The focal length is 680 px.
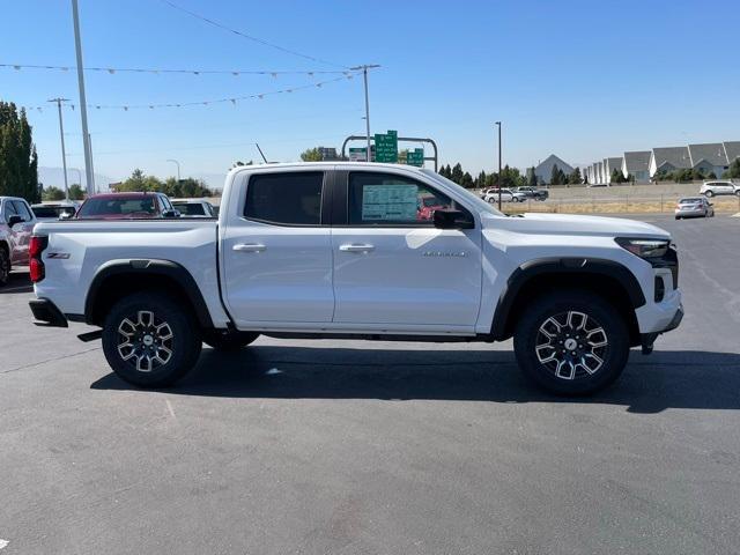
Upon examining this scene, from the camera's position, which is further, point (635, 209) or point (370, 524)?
point (635, 209)

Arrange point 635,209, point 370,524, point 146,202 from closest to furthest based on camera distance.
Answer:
point 370,524
point 146,202
point 635,209

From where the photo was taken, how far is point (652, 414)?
5164 mm

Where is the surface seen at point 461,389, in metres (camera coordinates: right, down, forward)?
(0.81, 0.98, 5.93)

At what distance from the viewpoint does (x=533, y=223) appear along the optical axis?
18.2 ft

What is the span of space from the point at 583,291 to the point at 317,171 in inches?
97.8

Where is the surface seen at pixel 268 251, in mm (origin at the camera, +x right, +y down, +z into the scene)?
(-865, -222, 5785)

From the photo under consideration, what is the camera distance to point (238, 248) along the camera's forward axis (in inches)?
230

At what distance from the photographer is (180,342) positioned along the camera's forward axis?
6000mm

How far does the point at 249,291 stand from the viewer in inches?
231

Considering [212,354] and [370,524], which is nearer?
[370,524]

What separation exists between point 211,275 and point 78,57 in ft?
67.1

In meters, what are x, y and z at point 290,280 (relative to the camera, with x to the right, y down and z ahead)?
(-0.68, 0.02, 5.80)

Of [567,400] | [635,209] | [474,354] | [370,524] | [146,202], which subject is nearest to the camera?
[370,524]

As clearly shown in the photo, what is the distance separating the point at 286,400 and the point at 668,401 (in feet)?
10.3

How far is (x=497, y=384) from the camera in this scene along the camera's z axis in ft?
19.9

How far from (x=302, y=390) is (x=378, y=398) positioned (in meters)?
0.74

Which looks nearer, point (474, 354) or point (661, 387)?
point (661, 387)

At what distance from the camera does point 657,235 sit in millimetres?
5449

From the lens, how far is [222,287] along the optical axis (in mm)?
5887

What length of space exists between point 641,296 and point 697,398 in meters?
1.02

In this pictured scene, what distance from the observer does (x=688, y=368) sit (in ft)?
21.1

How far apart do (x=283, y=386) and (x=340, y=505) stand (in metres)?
2.46
